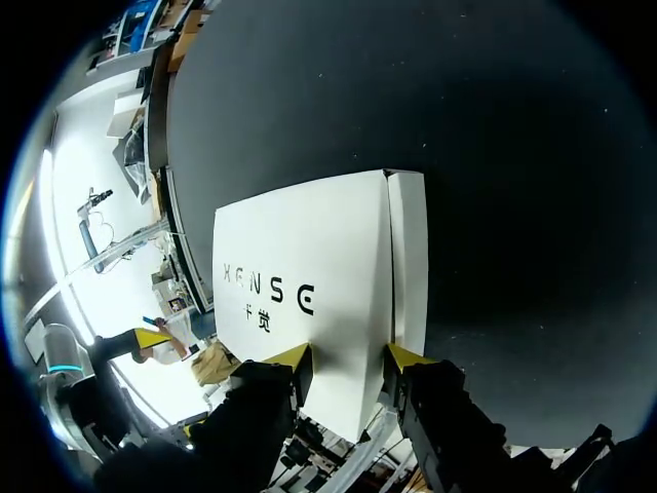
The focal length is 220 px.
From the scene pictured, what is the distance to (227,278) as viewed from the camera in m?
0.177

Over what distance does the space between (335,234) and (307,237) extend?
0.71 inches

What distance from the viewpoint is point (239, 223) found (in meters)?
0.156

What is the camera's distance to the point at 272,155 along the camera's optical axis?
6.72 inches

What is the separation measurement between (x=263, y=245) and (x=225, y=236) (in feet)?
0.239

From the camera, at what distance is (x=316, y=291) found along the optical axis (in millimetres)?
106

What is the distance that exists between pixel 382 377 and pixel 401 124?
137 mm

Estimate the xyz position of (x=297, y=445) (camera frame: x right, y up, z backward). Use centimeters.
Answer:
(-65.3, -255.5, -216.3)

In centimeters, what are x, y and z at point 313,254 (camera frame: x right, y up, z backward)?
(-1.5, 0.4, -10.6)

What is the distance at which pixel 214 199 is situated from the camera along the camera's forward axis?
292mm

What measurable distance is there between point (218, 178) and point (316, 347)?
0.280 meters

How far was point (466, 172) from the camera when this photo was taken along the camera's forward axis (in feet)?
0.294

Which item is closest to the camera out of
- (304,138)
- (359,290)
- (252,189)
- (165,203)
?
(359,290)

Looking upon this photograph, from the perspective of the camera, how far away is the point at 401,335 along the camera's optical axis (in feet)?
0.340

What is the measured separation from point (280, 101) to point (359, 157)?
0.320 feet

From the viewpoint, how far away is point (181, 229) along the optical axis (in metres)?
1.027

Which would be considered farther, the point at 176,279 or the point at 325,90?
the point at 176,279

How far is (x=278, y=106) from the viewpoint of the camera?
0.474ft

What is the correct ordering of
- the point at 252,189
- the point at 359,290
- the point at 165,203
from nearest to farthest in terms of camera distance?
the point at 359,290, the point at 252,189, the point at 165,203

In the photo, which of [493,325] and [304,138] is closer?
[493,325]

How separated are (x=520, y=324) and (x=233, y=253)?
0.217m

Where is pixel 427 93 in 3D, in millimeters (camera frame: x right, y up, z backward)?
(44, 89, -82)
